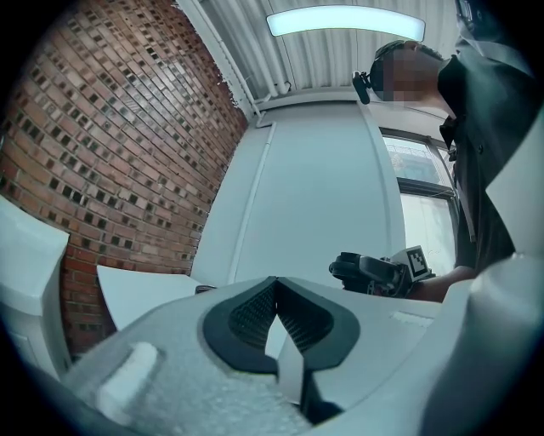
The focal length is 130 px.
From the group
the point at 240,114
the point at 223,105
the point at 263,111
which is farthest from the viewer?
the point at 263,111

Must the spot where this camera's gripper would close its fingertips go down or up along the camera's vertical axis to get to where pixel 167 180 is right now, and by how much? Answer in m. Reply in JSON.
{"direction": "up", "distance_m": 0.267}

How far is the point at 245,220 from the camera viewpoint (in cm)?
86.4

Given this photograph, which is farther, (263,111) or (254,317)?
(263,111)

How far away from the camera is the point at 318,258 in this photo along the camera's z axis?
2.141 ft

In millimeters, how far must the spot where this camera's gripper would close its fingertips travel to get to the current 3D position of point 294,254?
626

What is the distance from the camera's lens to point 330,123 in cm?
100.6

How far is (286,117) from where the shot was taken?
1227 millimetres

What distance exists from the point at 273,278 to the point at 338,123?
138.3cm

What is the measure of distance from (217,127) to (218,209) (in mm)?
729

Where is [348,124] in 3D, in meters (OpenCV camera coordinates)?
(0.685, -0.816, 0.935)

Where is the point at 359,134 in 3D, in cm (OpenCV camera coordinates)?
(71.5, -66.5, 86.1)

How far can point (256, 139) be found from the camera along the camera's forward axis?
3.965 ft

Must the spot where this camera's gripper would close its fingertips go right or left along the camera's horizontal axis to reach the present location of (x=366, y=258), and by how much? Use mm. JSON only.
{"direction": "right", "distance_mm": 138}

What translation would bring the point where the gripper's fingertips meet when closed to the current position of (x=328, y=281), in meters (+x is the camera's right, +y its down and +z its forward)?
(0.274, 0.296, 0.480)

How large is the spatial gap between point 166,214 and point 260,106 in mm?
1592

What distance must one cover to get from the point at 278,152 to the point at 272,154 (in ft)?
0.183

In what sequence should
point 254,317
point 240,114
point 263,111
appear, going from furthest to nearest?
1. point 263,111
2. point 240,114
3. point 254,317

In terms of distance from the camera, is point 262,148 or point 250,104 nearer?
point 262,148

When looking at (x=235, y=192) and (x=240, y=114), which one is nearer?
(x=235, y=192)

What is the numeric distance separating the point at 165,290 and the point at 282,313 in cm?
70.9

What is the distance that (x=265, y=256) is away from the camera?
74.6 centimetres

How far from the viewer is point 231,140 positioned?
115.8cm

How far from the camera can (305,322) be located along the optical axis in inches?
2.69

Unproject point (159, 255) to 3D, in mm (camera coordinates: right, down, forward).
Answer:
(-729, 267, 635)

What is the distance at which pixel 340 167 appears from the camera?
809 millimetres

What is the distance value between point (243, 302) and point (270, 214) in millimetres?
776
